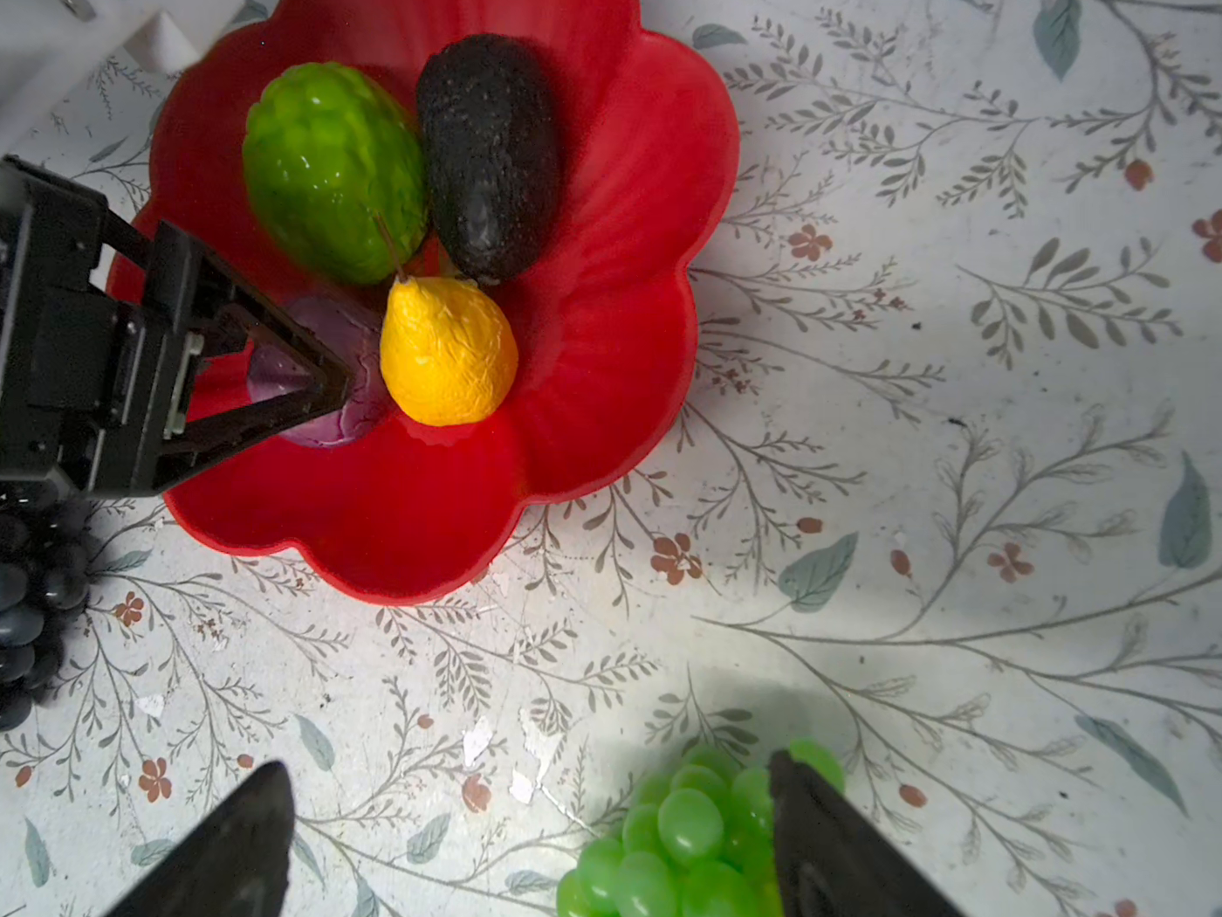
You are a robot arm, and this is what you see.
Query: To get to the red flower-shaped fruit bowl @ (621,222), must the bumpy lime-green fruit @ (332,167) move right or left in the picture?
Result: right
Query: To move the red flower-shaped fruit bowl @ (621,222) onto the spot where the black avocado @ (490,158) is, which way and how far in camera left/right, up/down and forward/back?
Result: left by 2.0 inches; up by 0.5 inches; back by 1.0 inches
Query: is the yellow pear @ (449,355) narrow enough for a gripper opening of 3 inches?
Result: yep
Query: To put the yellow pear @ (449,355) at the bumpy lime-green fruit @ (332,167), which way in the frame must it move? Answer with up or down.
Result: up
